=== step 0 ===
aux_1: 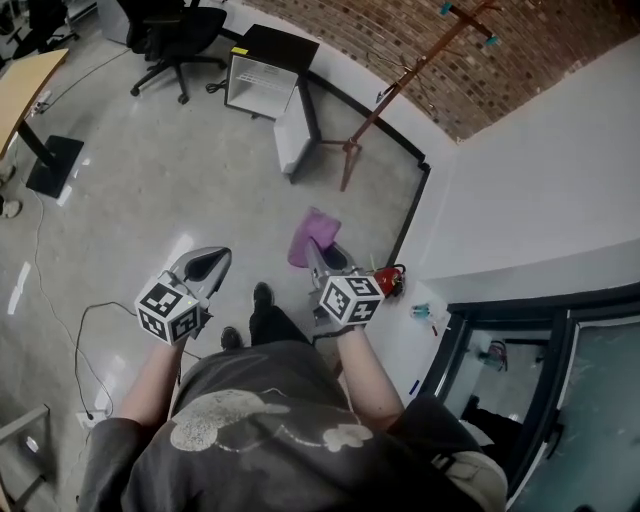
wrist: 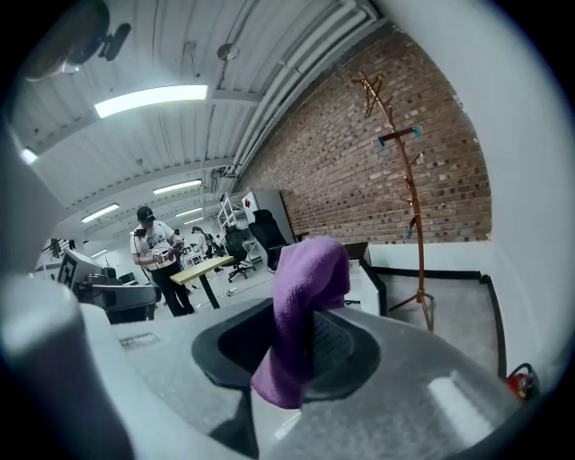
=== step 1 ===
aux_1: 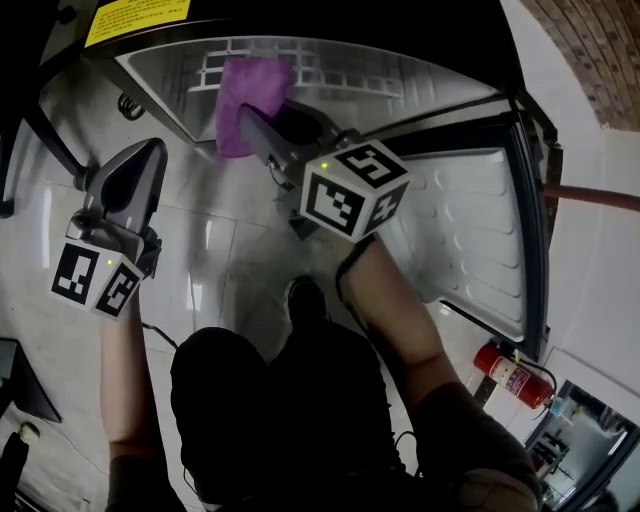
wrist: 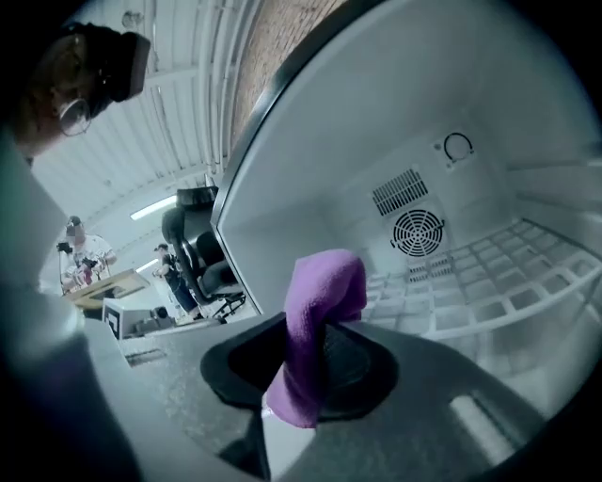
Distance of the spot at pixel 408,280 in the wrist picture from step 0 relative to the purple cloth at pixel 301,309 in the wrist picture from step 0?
5.2 ft or so.
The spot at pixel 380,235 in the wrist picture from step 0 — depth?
Estimated at 4.3 ft.
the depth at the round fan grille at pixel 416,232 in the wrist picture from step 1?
0.6 ft.
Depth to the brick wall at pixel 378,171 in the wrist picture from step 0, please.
Roughly 3.6 ft.
